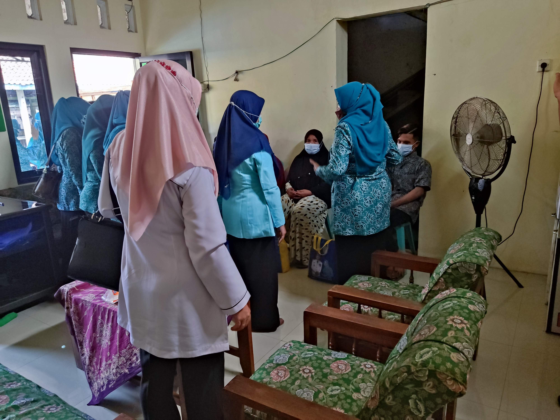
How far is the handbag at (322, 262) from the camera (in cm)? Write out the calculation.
Edge pixels: (318, 235), (318, 280)
Physical size ≈ 37.6 cm
Size in the image = 280 − 235 = 45 px
Focal length ≈ 400 px
Depth = focal length × physical size ÷ size in the image = 400 × 37.6 ÷ 45 = 334.2 cm
